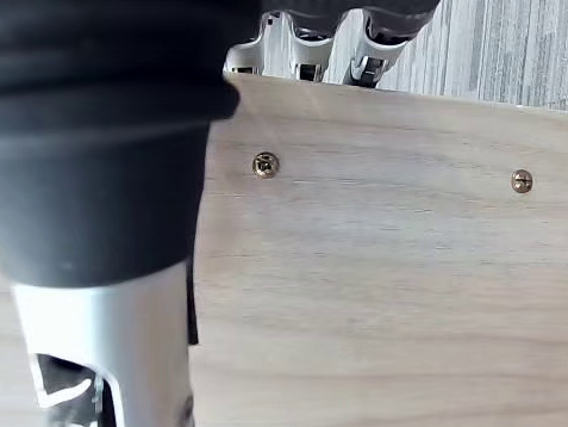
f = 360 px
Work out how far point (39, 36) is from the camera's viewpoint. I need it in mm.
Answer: Estimated at 45 mm.
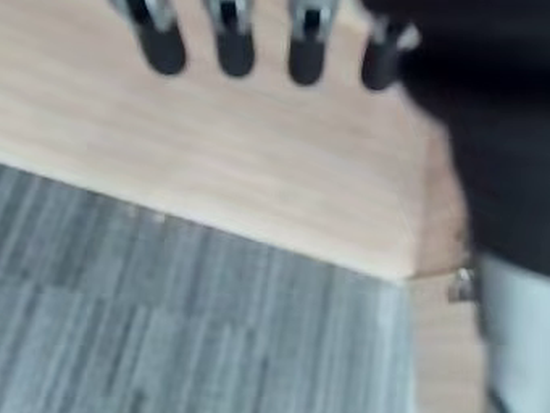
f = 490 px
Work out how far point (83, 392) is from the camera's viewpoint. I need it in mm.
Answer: Estimated at 570 mm.
